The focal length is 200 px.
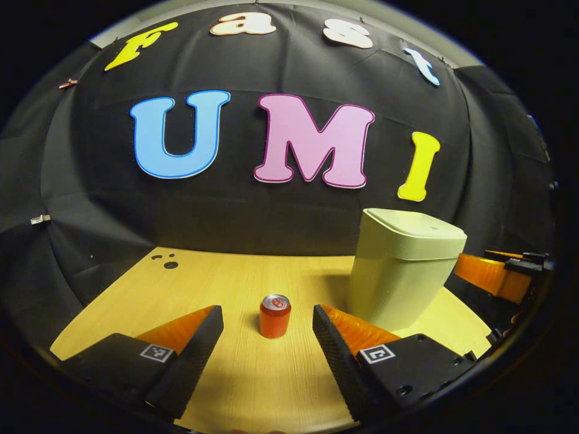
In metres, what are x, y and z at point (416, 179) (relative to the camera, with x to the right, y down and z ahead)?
(0.442, -0.145, 0.553)

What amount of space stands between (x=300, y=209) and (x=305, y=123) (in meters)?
0.30

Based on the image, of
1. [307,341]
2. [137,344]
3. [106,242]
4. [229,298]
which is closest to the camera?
[137,344]

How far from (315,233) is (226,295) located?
14.52 inches

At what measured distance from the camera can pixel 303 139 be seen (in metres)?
0.51

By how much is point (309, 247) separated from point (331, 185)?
0.27 metres

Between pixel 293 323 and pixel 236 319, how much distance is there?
13.1 cm

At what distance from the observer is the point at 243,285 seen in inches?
20.08

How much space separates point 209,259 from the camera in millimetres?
629

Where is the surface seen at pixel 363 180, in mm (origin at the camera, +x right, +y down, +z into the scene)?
(235, -129, 567)

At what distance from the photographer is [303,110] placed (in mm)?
472

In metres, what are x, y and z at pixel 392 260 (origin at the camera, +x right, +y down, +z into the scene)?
(0.163, 0.074, 0.267)

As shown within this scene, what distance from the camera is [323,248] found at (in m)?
0.69

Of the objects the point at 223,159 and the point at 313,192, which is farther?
the point at 313,192

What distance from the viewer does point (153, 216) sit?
1.833 feet

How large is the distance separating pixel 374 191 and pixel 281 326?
0.51 metres

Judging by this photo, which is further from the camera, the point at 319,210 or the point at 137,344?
the point at 319,210

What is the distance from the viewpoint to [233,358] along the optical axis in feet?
0.85

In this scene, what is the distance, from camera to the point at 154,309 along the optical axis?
337mm

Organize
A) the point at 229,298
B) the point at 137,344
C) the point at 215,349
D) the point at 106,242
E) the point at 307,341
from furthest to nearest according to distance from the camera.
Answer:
1. the point at 106,242
2. the point at 229,298
3. the point at 307,341
4. the point at 215,349
5. the point at 137,344

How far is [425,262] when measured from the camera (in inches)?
9.77

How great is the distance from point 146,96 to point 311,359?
90.6 centimetres

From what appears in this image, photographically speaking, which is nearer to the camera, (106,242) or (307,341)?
(307,341)
